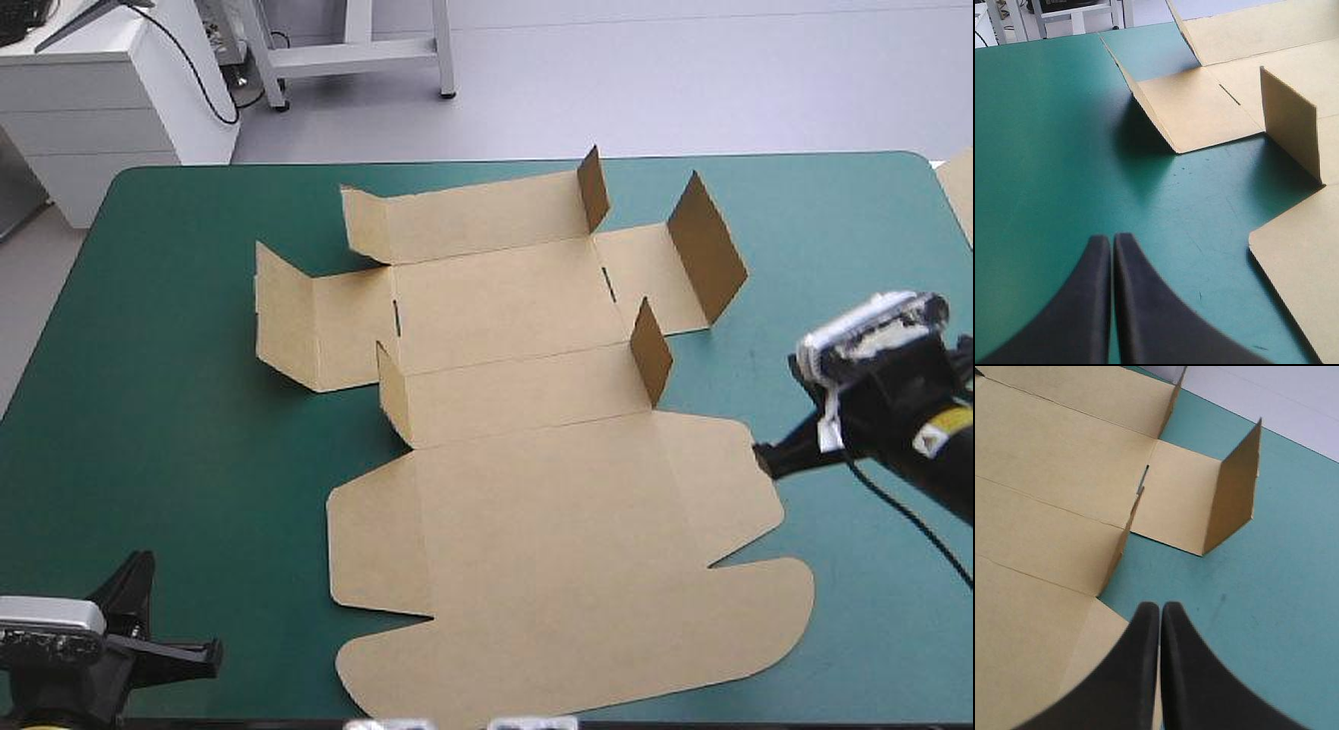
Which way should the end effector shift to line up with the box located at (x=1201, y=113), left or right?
Right.
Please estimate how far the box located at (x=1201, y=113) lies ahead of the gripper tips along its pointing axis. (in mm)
359 millimeters.
